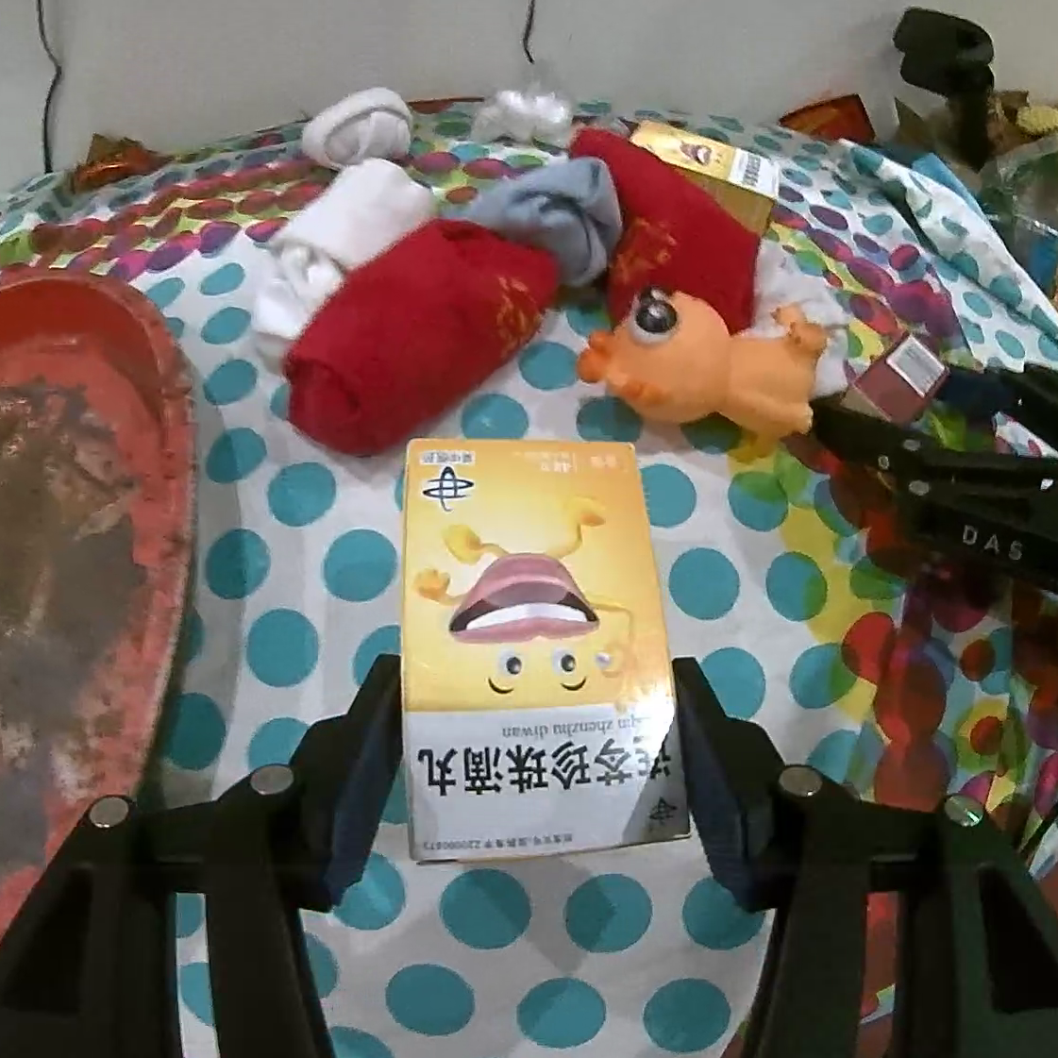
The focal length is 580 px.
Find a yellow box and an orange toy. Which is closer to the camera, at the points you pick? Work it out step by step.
Yellow box: at (542, 740), depth ≈ 9.8 cm
Orange toy: at (673, 361), depth ≈ 17.2 cm
Depths: 9.8 < 17.2
Closer to the camera: yellow box
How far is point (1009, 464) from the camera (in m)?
0.138
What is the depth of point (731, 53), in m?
0.307
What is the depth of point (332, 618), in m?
0.165
